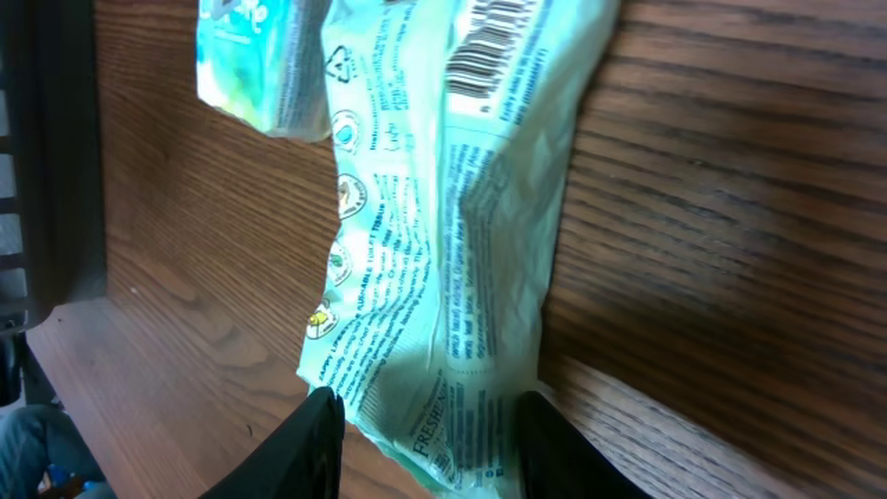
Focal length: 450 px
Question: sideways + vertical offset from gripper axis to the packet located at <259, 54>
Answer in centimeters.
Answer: left: 5.1 cm; up: 6.8 cm

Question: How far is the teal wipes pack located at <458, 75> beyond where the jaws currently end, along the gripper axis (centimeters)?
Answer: 1.8 cm

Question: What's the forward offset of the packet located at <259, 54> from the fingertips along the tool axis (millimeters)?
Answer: 64 mm

